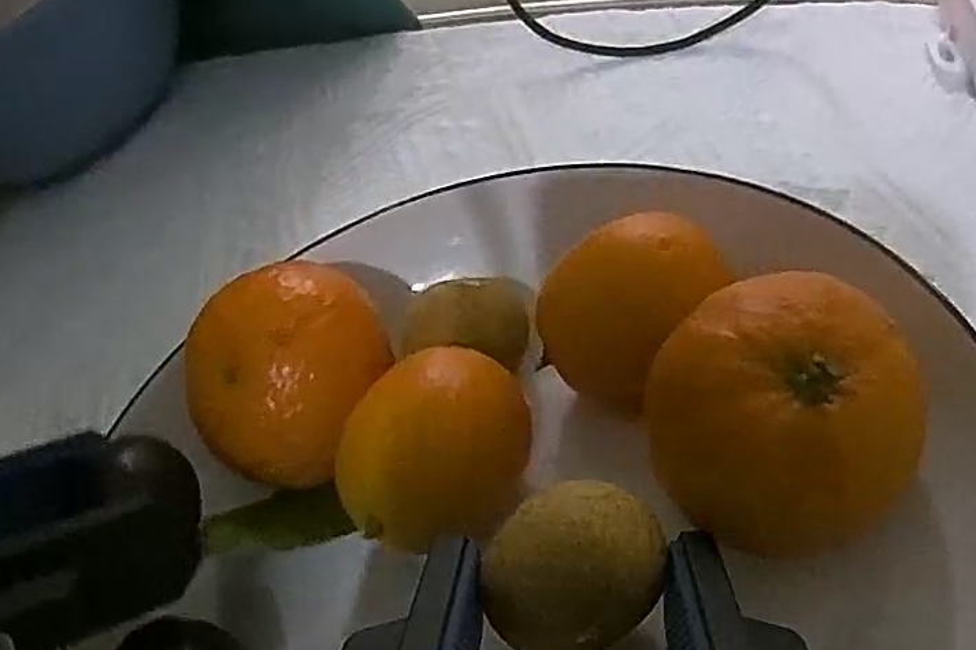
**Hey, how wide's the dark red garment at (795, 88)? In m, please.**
I can't see the dark red garment here.

**Please report the distance between the lens and the small brown-green fruit at (572, 587). In m, please.**
Approximately 0.110 m.

